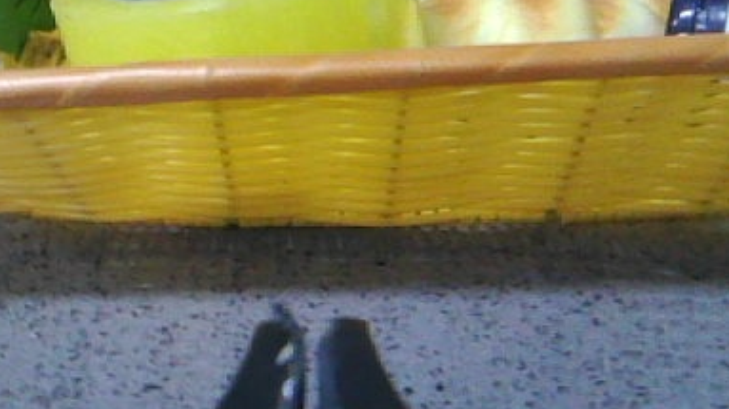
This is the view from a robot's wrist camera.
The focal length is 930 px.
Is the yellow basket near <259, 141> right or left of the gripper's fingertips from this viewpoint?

left

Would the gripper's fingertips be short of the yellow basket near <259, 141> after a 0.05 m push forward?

Yes

